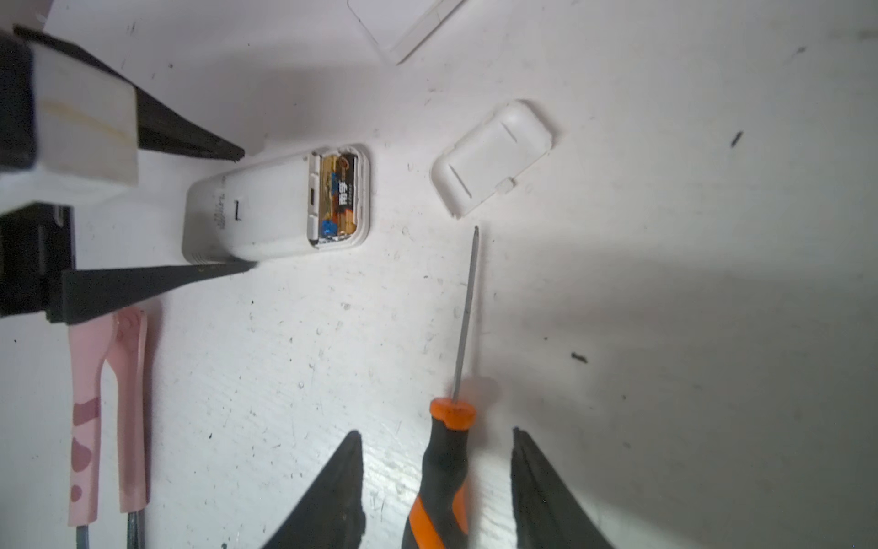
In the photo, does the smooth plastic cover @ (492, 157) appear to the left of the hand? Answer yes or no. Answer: no
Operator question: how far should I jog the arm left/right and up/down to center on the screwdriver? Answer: right 4 millimeters / down 33 millimeters
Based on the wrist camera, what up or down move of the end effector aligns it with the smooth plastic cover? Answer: up 66 millimeters
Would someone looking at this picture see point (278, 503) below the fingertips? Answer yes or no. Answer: yes
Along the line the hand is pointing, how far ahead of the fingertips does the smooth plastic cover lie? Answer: 94 millimeters
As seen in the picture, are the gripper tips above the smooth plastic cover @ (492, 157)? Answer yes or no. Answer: no
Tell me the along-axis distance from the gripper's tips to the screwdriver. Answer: 12 millimeters
